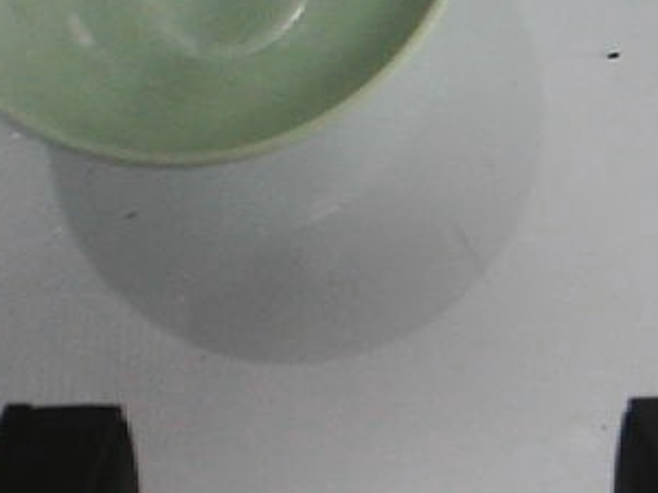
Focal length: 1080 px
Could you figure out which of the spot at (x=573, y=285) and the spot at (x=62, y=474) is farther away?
The spot at (x=573, y=285).
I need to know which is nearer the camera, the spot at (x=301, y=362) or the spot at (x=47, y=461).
The spot at (x=47, y=461).
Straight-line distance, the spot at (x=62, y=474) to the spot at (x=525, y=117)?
About 22.7 cm.
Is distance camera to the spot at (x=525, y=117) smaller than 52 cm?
Yes.
